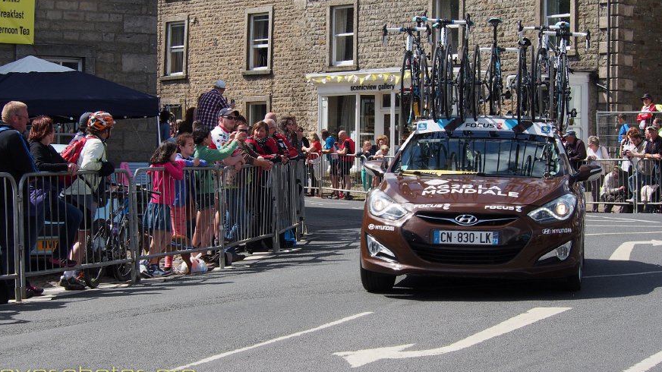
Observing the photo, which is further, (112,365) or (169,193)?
(169,193)

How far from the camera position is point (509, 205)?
32.7ft

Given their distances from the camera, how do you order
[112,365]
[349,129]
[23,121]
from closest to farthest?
[112,365]
[23,121]
[349,129]

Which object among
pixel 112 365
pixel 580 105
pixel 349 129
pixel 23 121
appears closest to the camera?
pixel 112 365

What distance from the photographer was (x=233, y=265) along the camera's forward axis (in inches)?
547

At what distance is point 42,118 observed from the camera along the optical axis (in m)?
11.8

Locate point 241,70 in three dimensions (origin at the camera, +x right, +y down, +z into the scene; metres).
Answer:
(-3.34, -4.33, 41.50)

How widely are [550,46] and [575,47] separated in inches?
615

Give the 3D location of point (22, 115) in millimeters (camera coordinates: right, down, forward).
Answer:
(-3126, -719, 11224)

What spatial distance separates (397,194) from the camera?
1038 centimetres

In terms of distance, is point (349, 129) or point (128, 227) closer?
point (128, 227)

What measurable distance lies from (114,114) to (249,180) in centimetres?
347

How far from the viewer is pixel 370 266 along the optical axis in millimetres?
10322

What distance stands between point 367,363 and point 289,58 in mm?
33415

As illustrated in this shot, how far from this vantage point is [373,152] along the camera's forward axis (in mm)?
30960

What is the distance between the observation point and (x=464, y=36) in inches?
624

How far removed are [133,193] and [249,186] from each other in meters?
2.82

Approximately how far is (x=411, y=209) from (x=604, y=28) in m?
23.3

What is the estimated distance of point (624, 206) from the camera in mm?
23752

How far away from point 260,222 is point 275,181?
78 cm

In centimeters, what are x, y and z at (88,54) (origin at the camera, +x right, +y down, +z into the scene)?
(-470, -255, 2149)

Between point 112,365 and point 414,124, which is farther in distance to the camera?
point 414,124

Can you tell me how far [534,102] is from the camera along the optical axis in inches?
610
